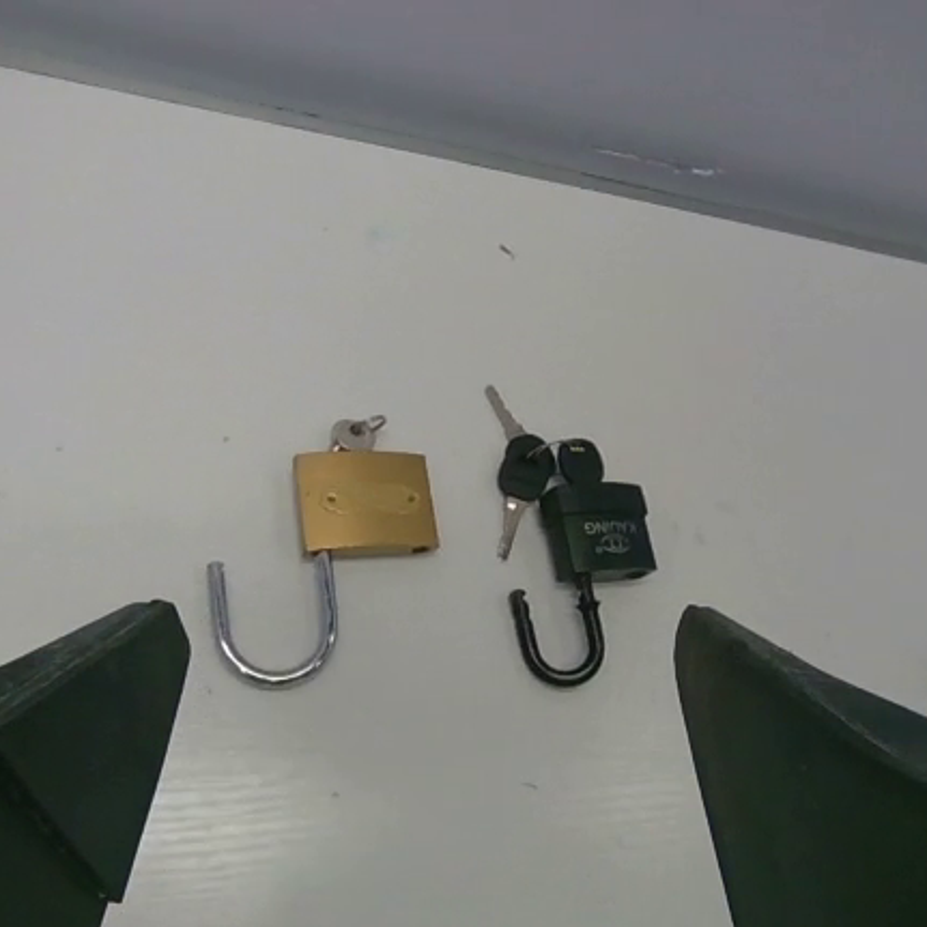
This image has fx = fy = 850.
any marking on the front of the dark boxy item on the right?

It has pale upside-down lettering with a small oval logo.

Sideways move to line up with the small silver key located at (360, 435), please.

left: 4.6cm

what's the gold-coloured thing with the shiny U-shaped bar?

an open brass padlock

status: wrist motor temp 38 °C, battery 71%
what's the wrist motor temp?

The wrist motor is at 38 °C.

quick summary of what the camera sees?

Two open padlocks, one brass and one black, lie with their keys on a white surface between two dark gripper fingers.

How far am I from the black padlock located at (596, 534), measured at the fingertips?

28.9cm

